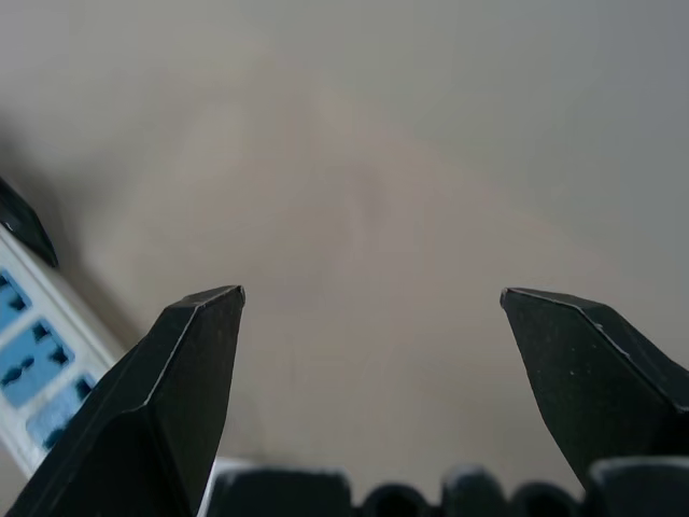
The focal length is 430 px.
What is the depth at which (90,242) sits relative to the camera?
10.48 inches

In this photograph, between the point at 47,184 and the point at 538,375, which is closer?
the point at 538,375

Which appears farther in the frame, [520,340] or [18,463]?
[18,463]

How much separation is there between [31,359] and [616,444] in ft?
0.804

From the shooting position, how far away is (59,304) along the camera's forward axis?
0.732ft

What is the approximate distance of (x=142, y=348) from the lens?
0.066 meters

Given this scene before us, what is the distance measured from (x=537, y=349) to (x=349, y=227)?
194 mm

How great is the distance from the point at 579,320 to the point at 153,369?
0.230 feet

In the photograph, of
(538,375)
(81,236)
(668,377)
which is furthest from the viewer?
(81,236)

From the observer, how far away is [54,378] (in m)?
0.206

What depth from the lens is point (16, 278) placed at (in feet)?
0.750

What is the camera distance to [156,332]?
69 mm

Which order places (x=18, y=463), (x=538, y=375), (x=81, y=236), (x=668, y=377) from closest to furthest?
1. (x=668, y=377)
2. (x=538, y=375)
3. (x=18, y=463)
4. (x=81, y=236)

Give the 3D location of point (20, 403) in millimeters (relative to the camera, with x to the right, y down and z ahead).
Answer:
(-152, 70, 200)

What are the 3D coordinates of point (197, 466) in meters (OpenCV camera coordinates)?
(-0.023, 0.034, 0.069)

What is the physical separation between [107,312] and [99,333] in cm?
2.5

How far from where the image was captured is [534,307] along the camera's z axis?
0.088 metres

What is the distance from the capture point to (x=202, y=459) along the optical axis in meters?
0.071

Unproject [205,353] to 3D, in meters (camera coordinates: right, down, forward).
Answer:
(-0.024, 0.017, 0.075)

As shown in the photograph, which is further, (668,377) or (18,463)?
(18,463)

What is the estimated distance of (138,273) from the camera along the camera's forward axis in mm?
256

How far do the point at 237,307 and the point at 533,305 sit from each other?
66 mm

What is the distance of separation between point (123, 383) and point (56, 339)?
0.633 feet
